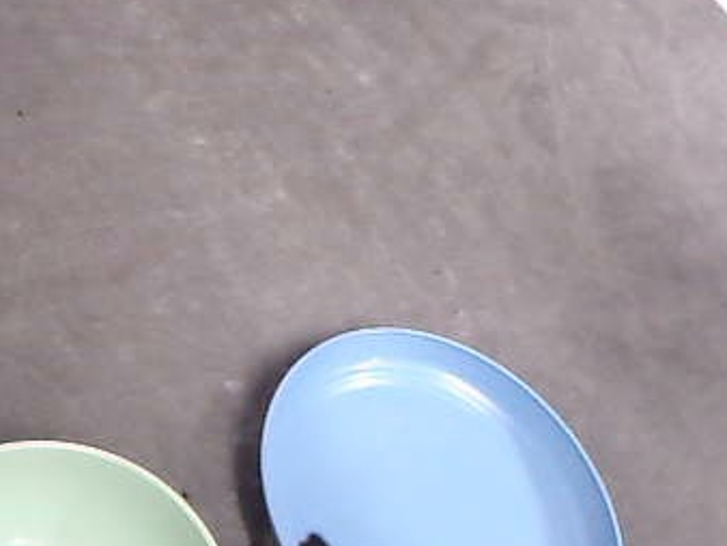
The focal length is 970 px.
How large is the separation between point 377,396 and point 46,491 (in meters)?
0.200

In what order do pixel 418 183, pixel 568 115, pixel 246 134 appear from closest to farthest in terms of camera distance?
pixel 246 134 → pixel 418 183 → pixel 568 115

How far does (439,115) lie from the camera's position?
73.2 cm

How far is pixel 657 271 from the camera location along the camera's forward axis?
730 millimetres

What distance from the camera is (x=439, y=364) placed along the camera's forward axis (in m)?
0.546

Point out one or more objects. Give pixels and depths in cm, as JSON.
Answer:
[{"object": "blue plate", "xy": [446, 508], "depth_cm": 49.6}]

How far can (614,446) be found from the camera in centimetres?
59.2

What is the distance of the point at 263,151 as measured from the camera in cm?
61.8

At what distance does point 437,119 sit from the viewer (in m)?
0.730

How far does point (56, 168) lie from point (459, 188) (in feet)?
0.922

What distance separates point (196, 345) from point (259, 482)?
81 millimetres

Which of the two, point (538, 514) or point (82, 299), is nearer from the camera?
point (82, 299)

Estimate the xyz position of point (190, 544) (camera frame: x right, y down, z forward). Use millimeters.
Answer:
(-71, 112, 391)

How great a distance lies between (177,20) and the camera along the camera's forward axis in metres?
0.664

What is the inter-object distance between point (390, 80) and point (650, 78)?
0.309m

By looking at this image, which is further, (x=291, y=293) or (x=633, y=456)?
(x=633, y=456)

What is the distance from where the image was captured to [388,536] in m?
0.468

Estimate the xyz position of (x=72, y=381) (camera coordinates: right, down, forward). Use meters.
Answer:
(-0.137, 0.051, 0.449)
